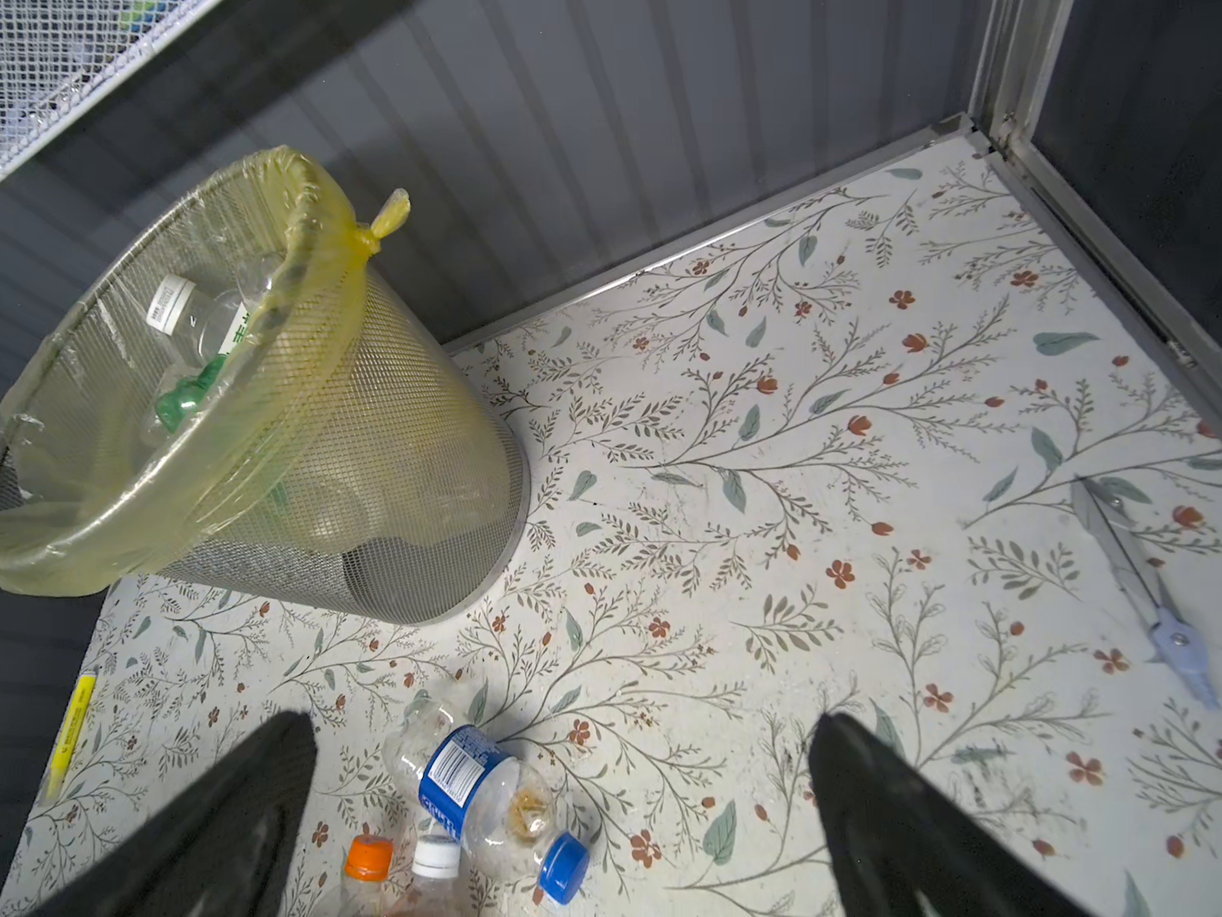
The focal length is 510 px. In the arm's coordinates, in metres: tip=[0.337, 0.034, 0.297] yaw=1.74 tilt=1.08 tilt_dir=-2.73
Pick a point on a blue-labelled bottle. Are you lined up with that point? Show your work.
Blue-labelled bottle: at (485, 793)
Spot straight below the gripper: (761, 780)
Gap right in the image ~ -0.163 m
Gap up in the image ~ -0.007 m
Image right, in the arm's axes = (cos(yaw), sin(yaw)) = (cos(1.74), sin(1.74)) = (-0.168, 0.986)
Image up, in the arm's axes = (-sin(yaw), cos(yaw)) = (-0.986, -0.168)
Move = gap right * image right + gap up * image up = -0.163 * (-0.168, 0.986) + (-0.007) * (-0.986, -0.168) = (0.034, -0.160) m
Goal = tip + move = (0.337, 0.034) + (0.034, -0.160) = (0.371, -0.126) m
Length of the move = sqrt(0.034**2 + (-0.160)**2) = 0.164 m
Lined up (within 0.02 m)? 0.164 >= 0.02, so no
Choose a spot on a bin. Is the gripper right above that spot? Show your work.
Bin: at (238, 443)
Spot straight below the gripper: (761, 780)
Gap right in the image ~ -0.176 m
Gap up in the image ~ 0.119 m
Image right, in the arm's axes = (cos(yaw), sin(yaw)) = (cos(1.74), sin(1.74)) = (-0.168, 0.986)
Image up, in the arm's axes = (-sin(yaw), cos(yaw)) = (-0.986, -0.168)
Move = gap right * image right + gap up * image up = -0.176 * (-0.168, 0.986) + 0.119 * (-0.986, -0.168) = (-0.088, -0.194) m
Goal = tip + move = (0.337, 0.034) + (-0.088, -0.194) = (0.249, -0.160) m
Length of the move = sqrt((-0.088)**2 + (-0.194)**2) = 0.213 m
Lined up (within 0.02 m)? 0.213 >= 0.02, so no
